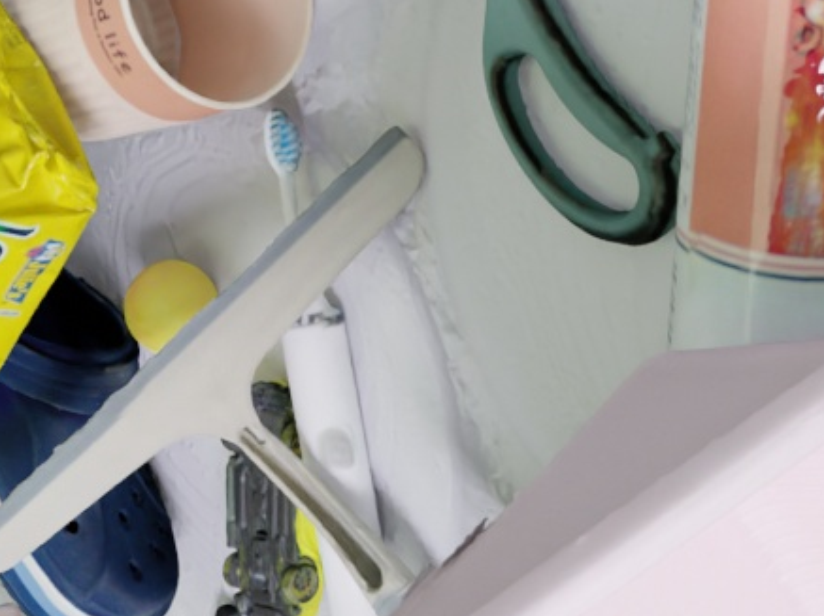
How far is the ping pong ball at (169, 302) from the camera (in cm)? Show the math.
Opposite edges: (129, 332), (198, 266)
Actual size ≈ 4.0 cm
Size in the image = √((198 - 129)² + (332 - 266)²) = 95 px
Focal length ≈ 1730 px
Distance = focal length · actual size / size in the image = 1730 · 4.0 / 95 = 72.8 cm
